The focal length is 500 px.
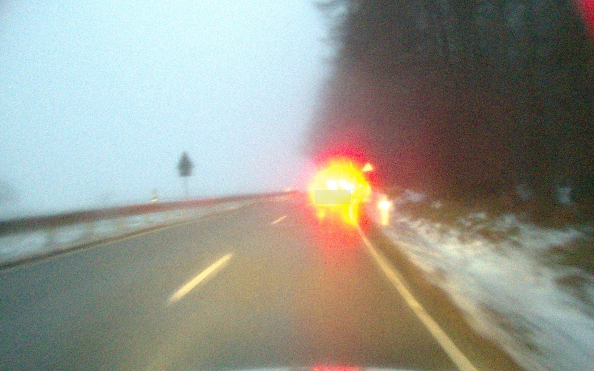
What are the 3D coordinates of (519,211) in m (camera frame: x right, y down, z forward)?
(6.03, 0.76, 13.83)

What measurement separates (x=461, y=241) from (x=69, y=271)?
929 centimetres

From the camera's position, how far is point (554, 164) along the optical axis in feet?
34.2

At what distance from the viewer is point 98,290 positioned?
23.0 feet

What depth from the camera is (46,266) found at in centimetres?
868

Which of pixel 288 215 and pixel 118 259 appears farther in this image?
pixel 288 215

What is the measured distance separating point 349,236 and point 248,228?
12.7 feet

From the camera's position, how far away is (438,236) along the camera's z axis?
1498 centimetres

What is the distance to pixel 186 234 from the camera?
14.1 metres

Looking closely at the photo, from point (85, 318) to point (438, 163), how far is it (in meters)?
16.5

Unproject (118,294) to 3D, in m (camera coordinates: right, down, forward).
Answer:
(-2.47, 1.44, 6.74)

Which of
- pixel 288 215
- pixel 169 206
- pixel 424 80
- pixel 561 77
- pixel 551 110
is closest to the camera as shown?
pixel 561 77

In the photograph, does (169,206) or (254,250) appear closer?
(254,250)

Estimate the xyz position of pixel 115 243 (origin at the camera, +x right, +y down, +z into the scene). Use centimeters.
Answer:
(-461, 144, 1233)

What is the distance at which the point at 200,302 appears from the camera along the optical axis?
20.7 ft

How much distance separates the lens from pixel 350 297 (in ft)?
22.0

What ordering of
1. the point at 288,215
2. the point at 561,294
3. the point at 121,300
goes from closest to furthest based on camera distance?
1. the point at 121,300
2. the point at 561,294
3. the point at 288,215

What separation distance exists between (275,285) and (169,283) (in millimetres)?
1585

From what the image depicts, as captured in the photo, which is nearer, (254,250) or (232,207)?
(254,250)

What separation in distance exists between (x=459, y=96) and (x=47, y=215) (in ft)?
51.1

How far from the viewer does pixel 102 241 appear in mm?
12376

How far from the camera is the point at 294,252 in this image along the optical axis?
34.6 feet

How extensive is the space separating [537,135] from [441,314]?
783cm
